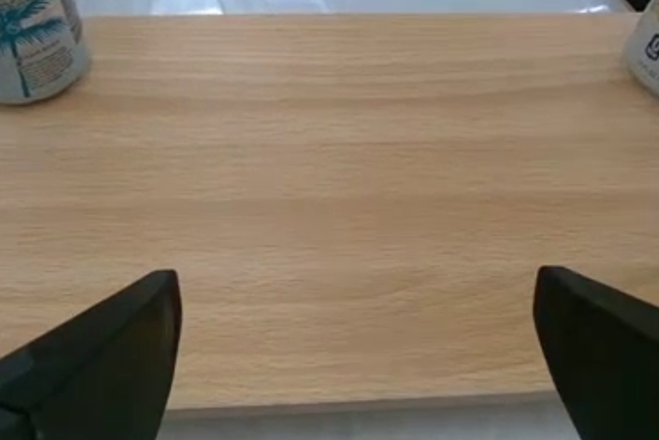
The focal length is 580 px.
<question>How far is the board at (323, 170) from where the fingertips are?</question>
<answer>144 mm</answer>
